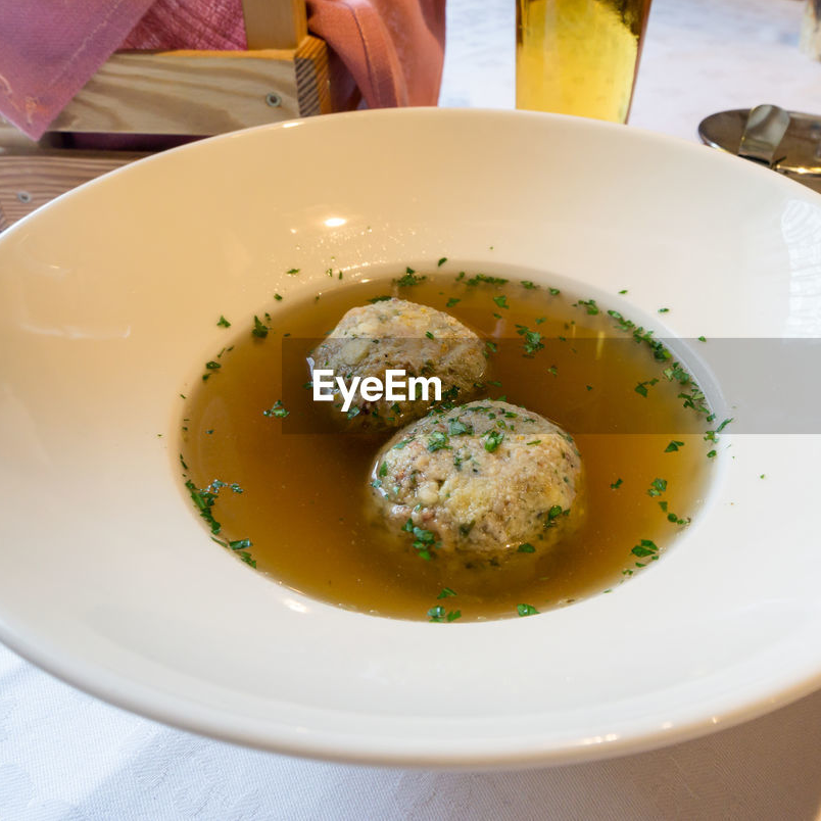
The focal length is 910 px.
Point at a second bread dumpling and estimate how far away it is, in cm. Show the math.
Pixel: (479, 484)
Opposite edges: (375, 491), (581, 476)
Size in the image = sqrt((581 - 375)^2 + (491 - 476)^2) = 207 px
True size ≈ 5.6 cm
Distance from the camera = focal length * true size / size in the image = 910 * 5.6 / 207 = 24.6 cm
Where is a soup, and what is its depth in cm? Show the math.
Pixel: (328, 467)
Opposite edges: (179, 459), (716, 439)
Size in the image = sqrt((716 - 179)^2 + (459 - 439)^2) = 537 px
True size ≈ 16.4 cm
Distance from the camera = focal length * true size / size in the image = 910 * 16.4 / 537 = 27.8 cm
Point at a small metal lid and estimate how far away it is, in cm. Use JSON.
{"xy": [817, 154], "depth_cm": 33.7}
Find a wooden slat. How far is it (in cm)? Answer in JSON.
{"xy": [156, 94], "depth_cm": 31.7}
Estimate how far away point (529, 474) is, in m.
0.241
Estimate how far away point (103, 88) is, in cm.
31.4
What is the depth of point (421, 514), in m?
0.243
